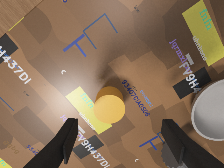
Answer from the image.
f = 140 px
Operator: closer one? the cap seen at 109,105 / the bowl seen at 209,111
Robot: The cap.
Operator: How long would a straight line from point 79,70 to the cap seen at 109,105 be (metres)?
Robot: 0.062 metres.
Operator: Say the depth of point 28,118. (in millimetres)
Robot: 199 millimetres.
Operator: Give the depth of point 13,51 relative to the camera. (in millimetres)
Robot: 171 millimetres.
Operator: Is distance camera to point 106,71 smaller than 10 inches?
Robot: Yep.
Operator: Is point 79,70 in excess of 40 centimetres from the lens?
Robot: Nope.
